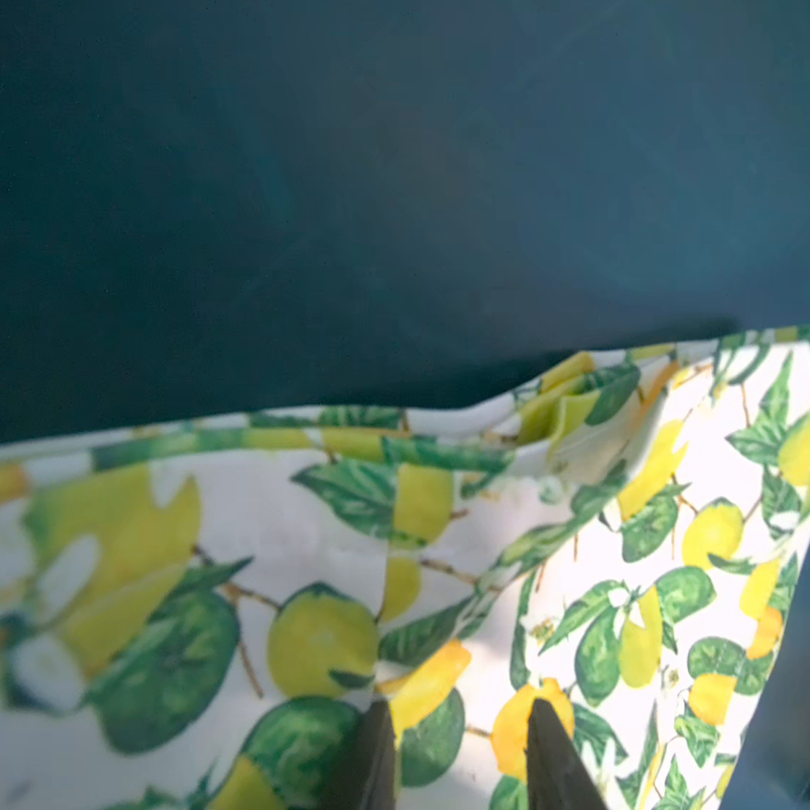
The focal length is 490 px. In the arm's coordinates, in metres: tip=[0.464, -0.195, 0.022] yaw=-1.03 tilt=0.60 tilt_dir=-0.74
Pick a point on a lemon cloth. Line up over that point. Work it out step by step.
Lemon cloth: pixel (167, 704)
Spot straight below the gripper: (463, 691)
Error right in the image ≈ -0.046 m
Error up in the image ≈ 0.024 m (as if seen from straight overhead; perspective puts the point's pixel below the landing spot)
Image right, in the arm's axes = (cos(yaw), sin(yaw)) = (cos(-1.03), sin(-1.03)) = (0.515, -0.857)
Image up, in the arm's axes = (-sin(yaw), cos(yaw)) = (0.857, 0.515)
Move = error right · image right + error up · image up = -0.046 · (0.515, -0.857) + 0.024 · (0.857, 0.515) = (-0.003, 0.052) m
Goal = tip + move = (0.464, -0.195) + (-0.003, 0.052) = (0.461, -0.143) m
Distance to move = √((-0.003)² + 0.052²) = 0.052 m
Lined up before the move (within 0.02 m)? 0.052 ≥ 0.02, so no
